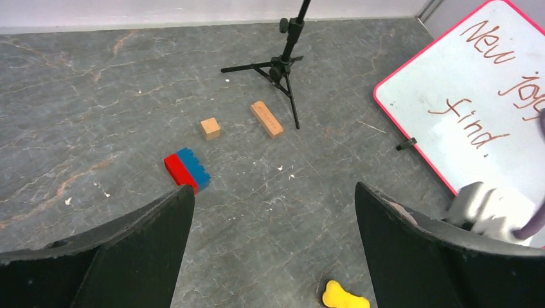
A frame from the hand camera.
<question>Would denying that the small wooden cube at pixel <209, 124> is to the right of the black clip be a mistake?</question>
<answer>no</answer>
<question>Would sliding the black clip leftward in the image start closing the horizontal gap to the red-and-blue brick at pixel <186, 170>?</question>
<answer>yes</answer>
